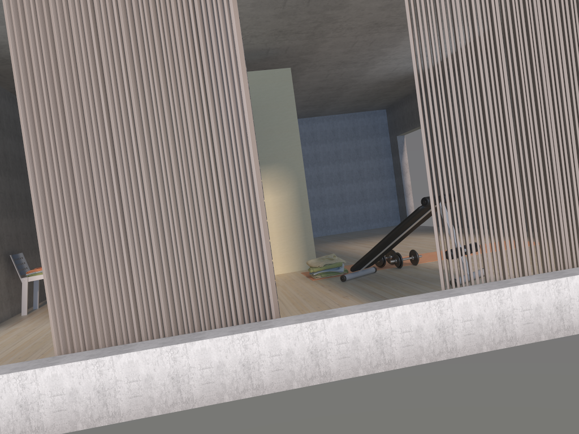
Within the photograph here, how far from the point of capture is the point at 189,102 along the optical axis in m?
2.56

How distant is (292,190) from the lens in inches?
245

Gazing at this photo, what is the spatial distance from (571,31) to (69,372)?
3.25 meters

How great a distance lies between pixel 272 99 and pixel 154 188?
390cm

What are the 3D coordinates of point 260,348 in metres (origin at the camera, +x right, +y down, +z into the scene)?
(-0.14, 0.63, 2.40)

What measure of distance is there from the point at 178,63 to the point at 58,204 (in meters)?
0.93

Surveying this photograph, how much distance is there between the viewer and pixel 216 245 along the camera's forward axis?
257 centimetres

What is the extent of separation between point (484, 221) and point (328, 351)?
1.16 meters

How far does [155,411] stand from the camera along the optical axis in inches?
91.5

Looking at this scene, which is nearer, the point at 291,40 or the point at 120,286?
the point at 120,286

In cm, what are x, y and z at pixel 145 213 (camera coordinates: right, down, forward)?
(-72, -2, 251)

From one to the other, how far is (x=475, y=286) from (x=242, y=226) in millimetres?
1307

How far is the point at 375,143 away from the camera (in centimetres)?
1186

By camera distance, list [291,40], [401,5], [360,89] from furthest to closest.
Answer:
[360,89] > [291,40] > [401,5]

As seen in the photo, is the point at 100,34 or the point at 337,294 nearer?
the point at 100,34

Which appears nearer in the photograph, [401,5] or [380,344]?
[380,344]

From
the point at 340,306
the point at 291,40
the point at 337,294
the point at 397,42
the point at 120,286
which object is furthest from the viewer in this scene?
the point at 397,42

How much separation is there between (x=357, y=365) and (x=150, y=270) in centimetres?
114

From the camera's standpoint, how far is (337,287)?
472 cm

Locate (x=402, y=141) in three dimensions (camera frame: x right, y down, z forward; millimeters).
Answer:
(2584, -1729, 11485)

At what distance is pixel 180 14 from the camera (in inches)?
100.0

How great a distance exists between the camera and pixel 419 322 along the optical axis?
8.29ft

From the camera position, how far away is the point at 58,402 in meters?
2.26
